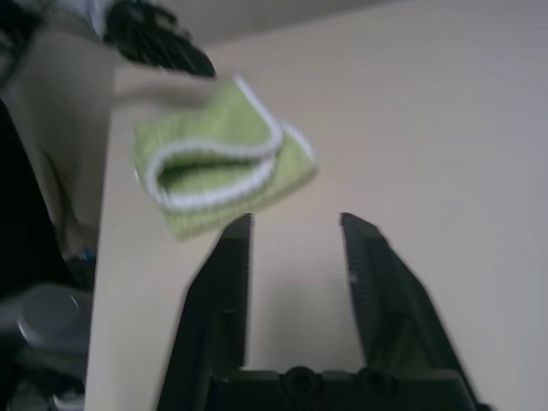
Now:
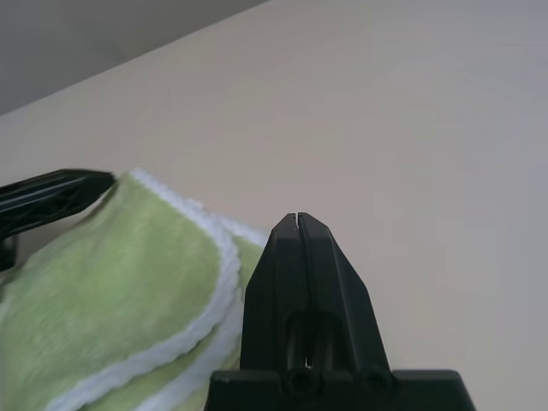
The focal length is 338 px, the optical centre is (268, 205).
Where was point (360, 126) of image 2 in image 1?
[420, 86]
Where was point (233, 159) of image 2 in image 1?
[305, 93]
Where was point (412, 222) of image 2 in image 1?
[417, 156]
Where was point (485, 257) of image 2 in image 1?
[459, 188]
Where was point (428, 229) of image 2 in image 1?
[427, 163]
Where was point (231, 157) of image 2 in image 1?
[305, 91]
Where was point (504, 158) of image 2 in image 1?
[532, 129]
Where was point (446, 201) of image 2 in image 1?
[455, 149]
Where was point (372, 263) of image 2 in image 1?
[369, 173]
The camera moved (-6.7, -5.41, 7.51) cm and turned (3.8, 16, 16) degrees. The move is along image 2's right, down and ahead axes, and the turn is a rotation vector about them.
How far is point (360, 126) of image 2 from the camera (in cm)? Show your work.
Match in image 1: (420, 86)
Lens distortion: small
Corrected for the turn = (420, 86) rotated by (-3.8, -16, -16) degrees = (285, 96)
Disparity in x = 285 − 360 = -75 px
Pixels from centre = 285 − 268 = 17 px
Depth = (focal length × move right − pixels from centre × move ahead) ÷ disparity = (338 × (-6.7) − 17 × 7.51) ÷ (-75) = (-2264.6 − 127.67) ÷ (-75) = -2392.27 ÷ (-75) = 31.9 cm
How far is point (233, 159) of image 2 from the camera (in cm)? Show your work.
Match in image 1: (305, 93)
Lens distortion: small
Corrected for the turn = (305, 93) rotated by (-3.8, -16, -16) degrees = (182, 123)
Disparity in x = 182 − 233 = -51 px
Pixels from centre = 182 − 268 = -86 px
Depth = (focal length × move right − pixels from centre × move ahead) ÷ disparity = (338 × (-6.7) − (-86) × 7.51) ÷ (-51) = (-2264.6 − (-645.86)) ÷ (-51) = -1618.74 ÷ (-51) = 31.7 cm
